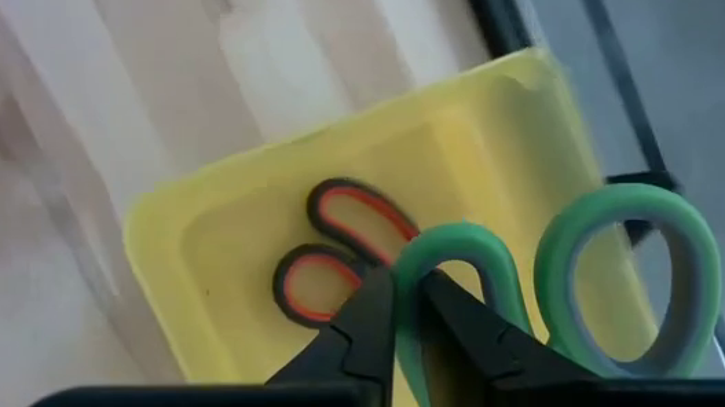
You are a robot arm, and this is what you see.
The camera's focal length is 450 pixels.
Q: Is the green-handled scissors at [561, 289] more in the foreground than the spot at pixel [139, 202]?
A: Yes.
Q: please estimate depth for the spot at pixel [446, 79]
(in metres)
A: 0.251 metres.
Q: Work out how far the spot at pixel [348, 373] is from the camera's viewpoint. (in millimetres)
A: 61 millimetres.
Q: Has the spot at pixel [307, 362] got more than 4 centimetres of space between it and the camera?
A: Yes.
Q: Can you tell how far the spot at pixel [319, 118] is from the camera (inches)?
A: 9.1 inches.
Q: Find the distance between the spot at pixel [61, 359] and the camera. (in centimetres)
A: 18.9 centimetres.
